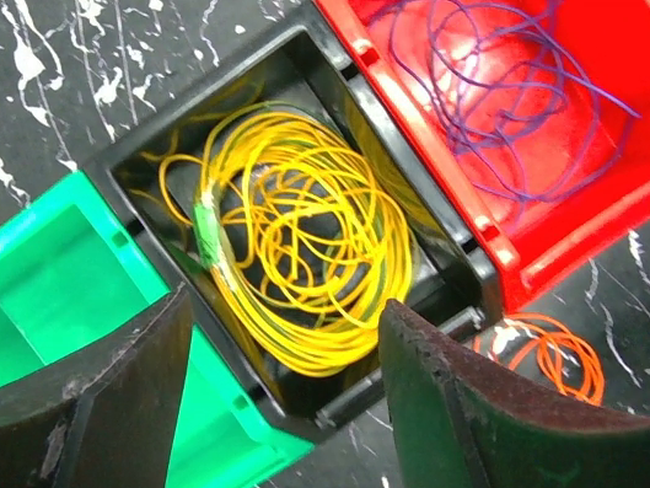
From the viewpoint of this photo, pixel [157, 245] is 0.22 m away.
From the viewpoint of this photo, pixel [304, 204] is 0.28 m away.
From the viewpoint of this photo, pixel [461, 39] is 0.29 m away.
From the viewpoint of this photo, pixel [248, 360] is 0.23 m away.
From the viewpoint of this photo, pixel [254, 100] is 0.27 m away.
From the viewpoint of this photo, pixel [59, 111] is 0.29 m away.
